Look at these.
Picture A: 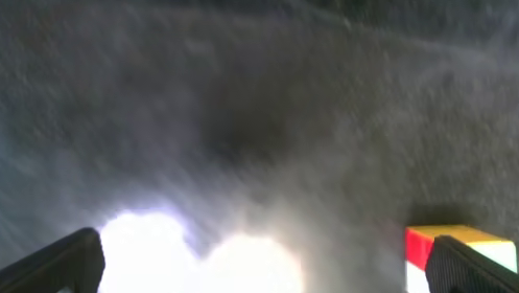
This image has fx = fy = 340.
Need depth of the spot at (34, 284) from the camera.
2.8 inches
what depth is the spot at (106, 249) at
9.6 inches
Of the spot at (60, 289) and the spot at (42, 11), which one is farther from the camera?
the spot at (42, 11)
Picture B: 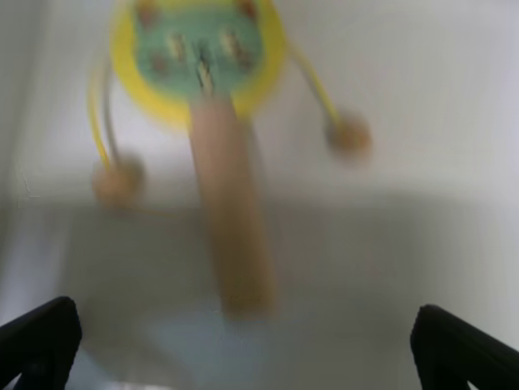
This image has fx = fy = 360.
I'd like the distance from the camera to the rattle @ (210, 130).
4.4 inches
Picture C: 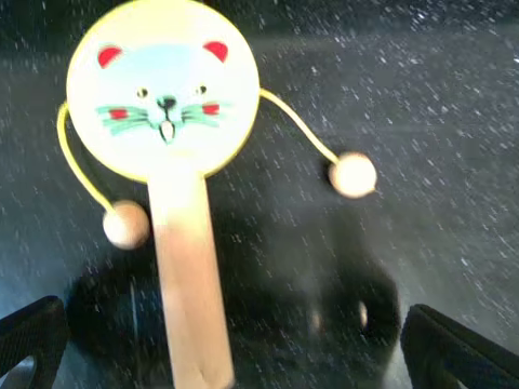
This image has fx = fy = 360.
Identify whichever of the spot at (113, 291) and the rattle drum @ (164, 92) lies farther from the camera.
the spot at (113, 291)
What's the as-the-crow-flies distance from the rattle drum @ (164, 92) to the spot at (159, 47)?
0.4 inches
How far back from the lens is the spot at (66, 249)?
3.9 inches
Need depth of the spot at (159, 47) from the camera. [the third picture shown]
3.1 inches
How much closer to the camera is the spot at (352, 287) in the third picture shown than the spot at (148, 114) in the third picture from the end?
5.6 inches
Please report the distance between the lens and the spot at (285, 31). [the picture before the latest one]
4.6 inches
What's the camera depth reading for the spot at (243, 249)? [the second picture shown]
4.3 inches
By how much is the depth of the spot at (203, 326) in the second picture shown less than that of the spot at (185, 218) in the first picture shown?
5.7 inches
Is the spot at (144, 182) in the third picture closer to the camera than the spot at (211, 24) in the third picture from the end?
yes
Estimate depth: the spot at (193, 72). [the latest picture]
3.2 inches
